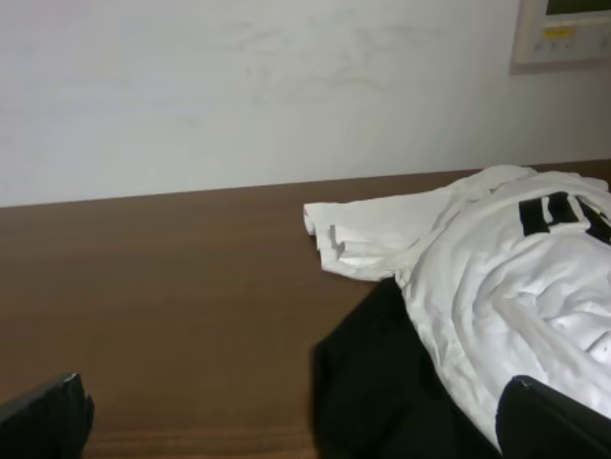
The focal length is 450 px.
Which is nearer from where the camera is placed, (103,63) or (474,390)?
(474,390)

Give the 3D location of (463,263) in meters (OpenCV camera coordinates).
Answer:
(0.140, 0.030, 0.398)

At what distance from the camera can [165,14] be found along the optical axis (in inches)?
20.09

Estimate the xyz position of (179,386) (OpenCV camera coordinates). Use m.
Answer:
(-0.090, 0.112, 0.313)

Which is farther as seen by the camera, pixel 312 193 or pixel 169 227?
pixel 312 193

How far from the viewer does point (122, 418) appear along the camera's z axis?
11.48 inches

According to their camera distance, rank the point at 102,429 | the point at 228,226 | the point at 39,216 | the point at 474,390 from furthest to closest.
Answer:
the point at 39,216 > the point at 228,226 > the point at 102,429 > the point at 474,390

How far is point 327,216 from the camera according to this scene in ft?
1.72

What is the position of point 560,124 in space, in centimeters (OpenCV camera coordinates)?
(35.4, -14.6, 62.5)

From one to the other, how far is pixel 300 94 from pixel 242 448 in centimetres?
43.1

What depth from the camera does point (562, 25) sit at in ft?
1.81

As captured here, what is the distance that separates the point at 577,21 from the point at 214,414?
0.60 meters

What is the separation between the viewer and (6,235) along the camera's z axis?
0.53 meters

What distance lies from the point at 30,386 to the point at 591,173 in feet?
2.27

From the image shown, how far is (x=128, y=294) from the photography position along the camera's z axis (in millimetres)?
412

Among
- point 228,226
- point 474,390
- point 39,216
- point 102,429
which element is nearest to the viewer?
point 474,390

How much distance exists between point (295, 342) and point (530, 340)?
165 mm

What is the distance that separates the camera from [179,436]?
10.96 inches

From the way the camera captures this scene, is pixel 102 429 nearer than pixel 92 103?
Yes

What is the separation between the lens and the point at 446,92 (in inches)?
23.15

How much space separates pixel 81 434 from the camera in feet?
0.30

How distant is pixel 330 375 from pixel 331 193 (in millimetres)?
322

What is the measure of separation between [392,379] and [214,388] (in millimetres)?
123
